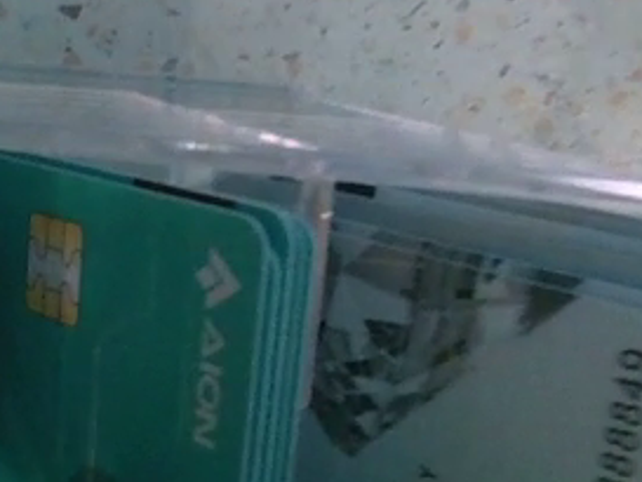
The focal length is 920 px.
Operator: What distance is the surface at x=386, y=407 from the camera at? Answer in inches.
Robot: 3.6 inches
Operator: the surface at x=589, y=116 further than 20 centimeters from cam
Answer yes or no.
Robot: no
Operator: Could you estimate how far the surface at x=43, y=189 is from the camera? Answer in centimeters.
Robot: 9.5 centimeters
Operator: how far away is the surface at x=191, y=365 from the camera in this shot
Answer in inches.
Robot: 3.4 inches
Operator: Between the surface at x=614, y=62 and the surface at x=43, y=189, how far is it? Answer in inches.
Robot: 3.7 inches
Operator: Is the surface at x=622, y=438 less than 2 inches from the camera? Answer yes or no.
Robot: no
